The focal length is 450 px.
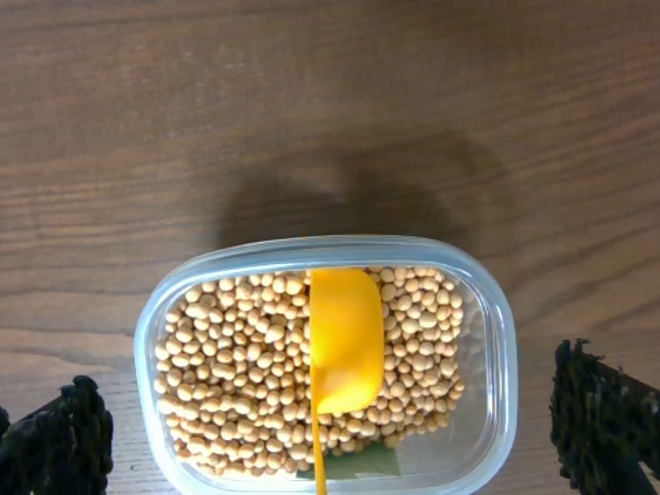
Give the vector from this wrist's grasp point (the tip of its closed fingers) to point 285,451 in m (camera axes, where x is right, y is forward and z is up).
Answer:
(-0.017, 0.113, -0.061)

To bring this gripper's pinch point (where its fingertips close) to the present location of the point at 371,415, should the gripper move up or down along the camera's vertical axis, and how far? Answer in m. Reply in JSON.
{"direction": "down", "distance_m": 0.047}

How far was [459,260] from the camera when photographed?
184 mm

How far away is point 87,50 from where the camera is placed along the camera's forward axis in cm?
23.8

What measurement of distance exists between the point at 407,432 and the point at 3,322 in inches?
9.66

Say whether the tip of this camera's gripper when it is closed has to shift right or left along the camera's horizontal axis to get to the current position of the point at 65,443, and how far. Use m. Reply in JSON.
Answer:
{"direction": "left", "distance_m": 0.044}

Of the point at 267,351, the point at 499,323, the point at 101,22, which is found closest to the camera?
the point at 499,323

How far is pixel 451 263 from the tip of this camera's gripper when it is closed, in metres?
0.107

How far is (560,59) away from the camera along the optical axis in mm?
238

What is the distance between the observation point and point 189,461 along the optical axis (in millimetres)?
199

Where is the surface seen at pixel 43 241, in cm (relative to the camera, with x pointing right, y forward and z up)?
(-16.9, 25.5, 0.4)

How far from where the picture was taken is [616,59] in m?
0.238

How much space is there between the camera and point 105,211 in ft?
0.827

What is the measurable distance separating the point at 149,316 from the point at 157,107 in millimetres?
123

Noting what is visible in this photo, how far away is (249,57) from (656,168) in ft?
0.752

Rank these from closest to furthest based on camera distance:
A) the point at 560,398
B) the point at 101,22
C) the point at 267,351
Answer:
the point at 560,398 < the point at 267,351 < the point at 101,22

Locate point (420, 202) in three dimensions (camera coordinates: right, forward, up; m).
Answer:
(0.050, 0.251, 0.025)

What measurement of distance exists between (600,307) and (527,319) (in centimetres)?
4.2

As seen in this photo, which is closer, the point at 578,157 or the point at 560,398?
the point at 560,398

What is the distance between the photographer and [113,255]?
0.840ft

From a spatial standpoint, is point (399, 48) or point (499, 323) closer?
point (499, 323)

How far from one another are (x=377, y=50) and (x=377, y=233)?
0.098 meters

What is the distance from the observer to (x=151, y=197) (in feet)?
0.822

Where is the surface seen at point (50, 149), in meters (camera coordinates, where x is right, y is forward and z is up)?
(-0.159, 0.246, 0.056)

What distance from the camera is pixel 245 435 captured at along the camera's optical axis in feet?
0.666

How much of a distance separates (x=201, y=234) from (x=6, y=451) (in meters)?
0.194

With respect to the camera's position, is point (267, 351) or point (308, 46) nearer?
point (267, 351)
